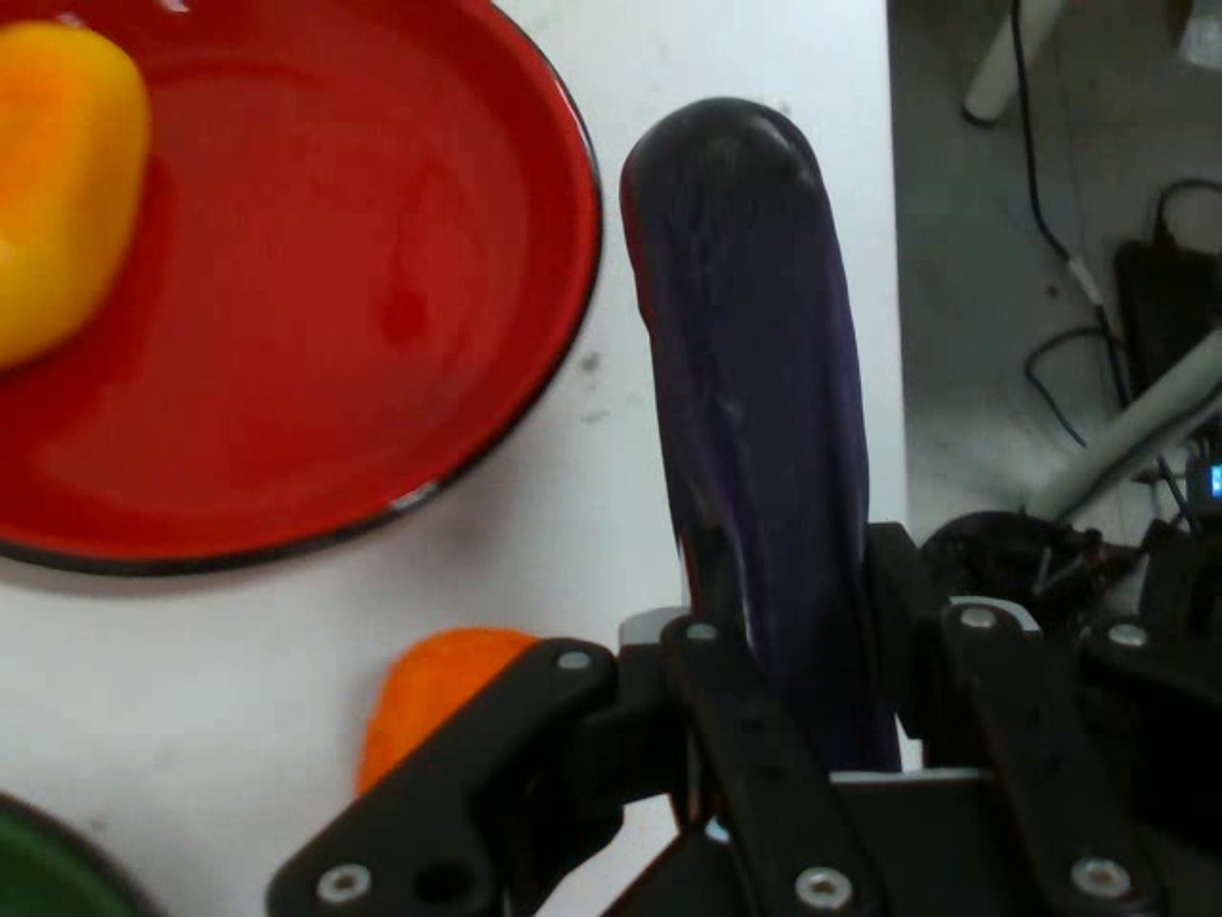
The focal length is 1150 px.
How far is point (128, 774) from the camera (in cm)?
29.2
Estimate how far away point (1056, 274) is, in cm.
108.7
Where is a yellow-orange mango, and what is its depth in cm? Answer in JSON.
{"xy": [56, 172], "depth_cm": 31.3}
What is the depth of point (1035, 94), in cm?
117.9
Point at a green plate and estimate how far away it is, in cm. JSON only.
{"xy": [48, 866], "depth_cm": 24.9}
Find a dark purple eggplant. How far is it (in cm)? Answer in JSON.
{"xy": [762, 402], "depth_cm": 18.2}
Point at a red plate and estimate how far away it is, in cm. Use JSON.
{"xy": [308, 287], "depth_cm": 36.0}
